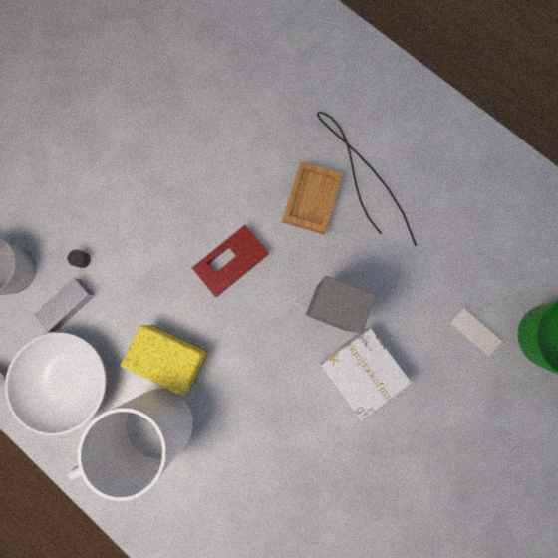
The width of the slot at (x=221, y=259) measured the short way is 1.8 cm.
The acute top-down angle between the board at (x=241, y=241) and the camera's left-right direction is 40 deg.
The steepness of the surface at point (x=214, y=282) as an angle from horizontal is 0 deg.
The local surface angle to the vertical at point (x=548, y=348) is 90 deg.
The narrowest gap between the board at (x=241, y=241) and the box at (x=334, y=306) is 7.8 cm.
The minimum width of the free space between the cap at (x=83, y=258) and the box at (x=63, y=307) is 1.5 cm.
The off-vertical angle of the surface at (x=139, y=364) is 90 deg.
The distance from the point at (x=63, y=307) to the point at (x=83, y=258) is 6.9 cm.
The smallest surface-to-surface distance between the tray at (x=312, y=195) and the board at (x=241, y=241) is 4.2 cm.
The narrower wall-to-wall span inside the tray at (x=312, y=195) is 4.5 cm.
